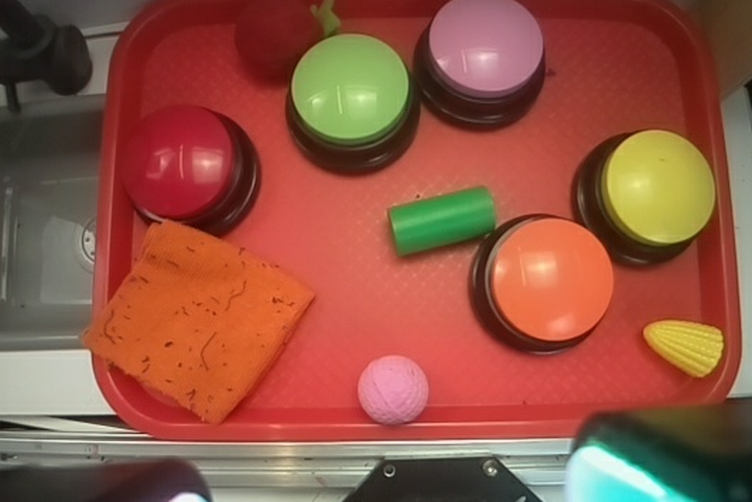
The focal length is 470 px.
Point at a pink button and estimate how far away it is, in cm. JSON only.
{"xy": [484, 45], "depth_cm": 27.0}
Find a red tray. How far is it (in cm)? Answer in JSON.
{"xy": [574, 116], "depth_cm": 29.9}
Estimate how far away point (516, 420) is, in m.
0.278
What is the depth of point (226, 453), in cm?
27.7
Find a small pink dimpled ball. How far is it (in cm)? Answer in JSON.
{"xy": [393, 388], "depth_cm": 25.2}
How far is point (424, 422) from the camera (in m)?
0.276
